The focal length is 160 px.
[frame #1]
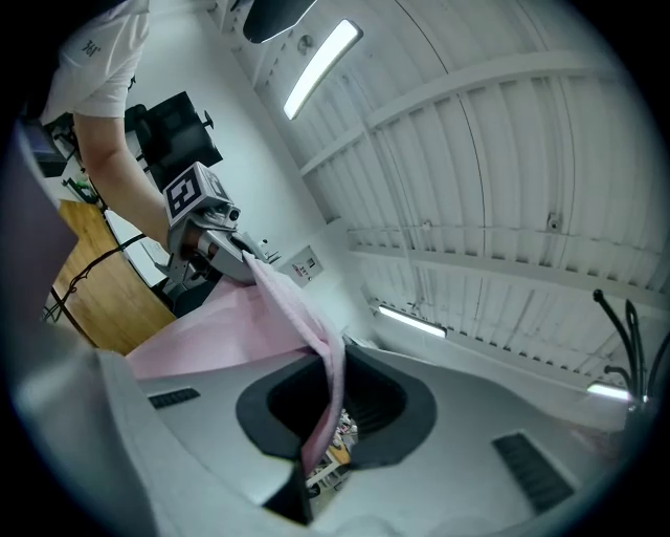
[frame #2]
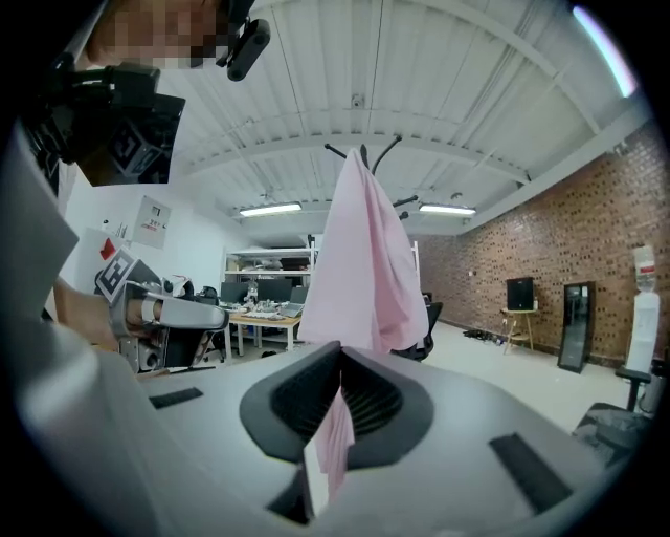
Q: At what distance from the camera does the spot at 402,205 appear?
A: Looks like 2.91 metres.
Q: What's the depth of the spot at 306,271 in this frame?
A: About 2.72 metres.
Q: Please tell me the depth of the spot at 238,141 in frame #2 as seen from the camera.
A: Roughly 1.45 metres.
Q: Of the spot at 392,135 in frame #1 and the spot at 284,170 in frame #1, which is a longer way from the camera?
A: It would be the spot at 284,170 in frame #1.
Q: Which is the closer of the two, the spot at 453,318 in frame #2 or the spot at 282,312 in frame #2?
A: The spot at 282,312 in frame #2, I think.
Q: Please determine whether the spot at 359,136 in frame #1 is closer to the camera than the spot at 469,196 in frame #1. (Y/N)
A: N.
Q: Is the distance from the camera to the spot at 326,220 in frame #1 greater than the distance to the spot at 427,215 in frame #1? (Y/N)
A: Y.
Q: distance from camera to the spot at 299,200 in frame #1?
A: Depth: 2.23 metres.
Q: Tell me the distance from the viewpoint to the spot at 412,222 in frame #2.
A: I'd estimate 3.26 metres.
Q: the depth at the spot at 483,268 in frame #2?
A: It's roughly 2.60 metres from the lens.
